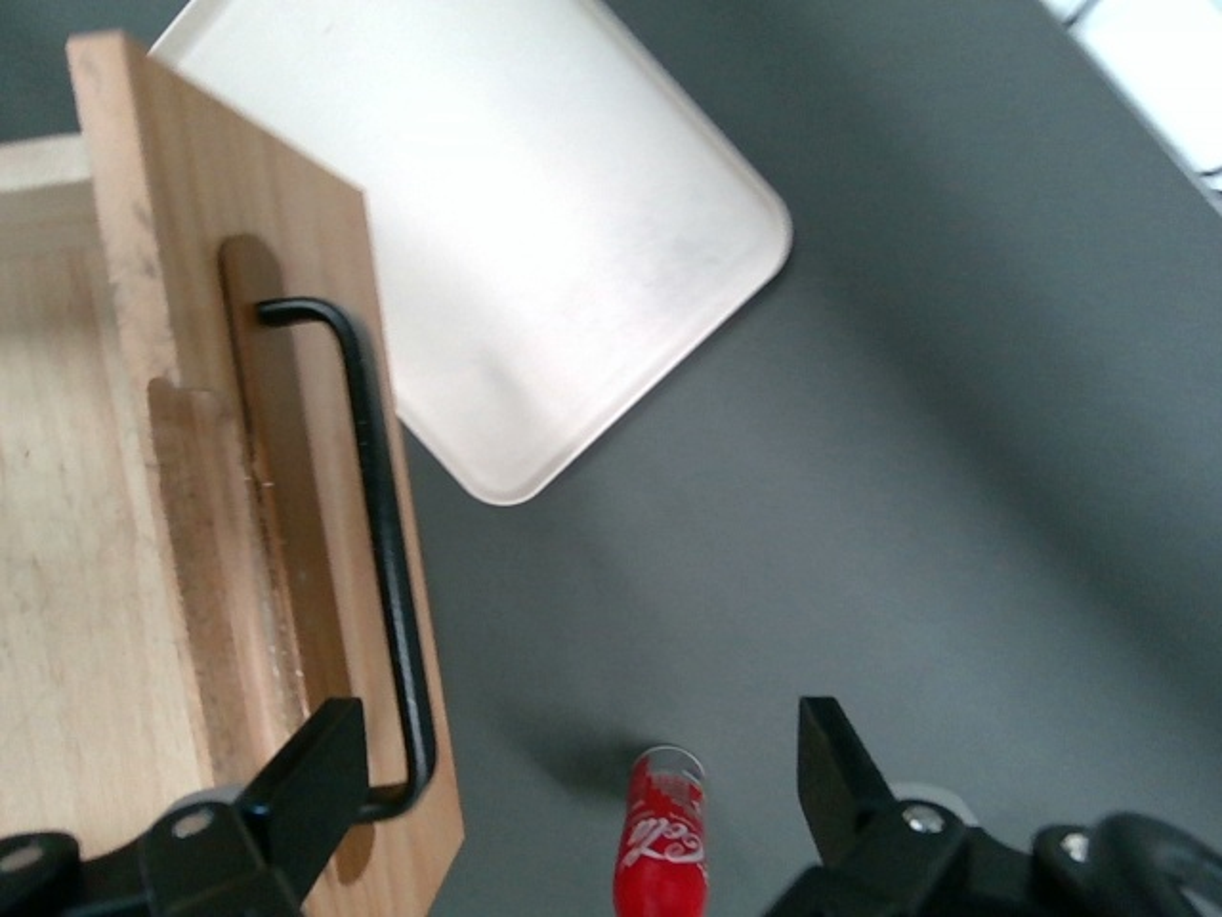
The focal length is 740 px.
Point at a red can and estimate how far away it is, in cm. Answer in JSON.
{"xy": [661, 841], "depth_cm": 41.1}
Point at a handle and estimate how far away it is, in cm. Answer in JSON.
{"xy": [380, 556], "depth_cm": 19.1}
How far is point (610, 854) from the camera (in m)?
0.525
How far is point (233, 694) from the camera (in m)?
0.167
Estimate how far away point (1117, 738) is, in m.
0.478
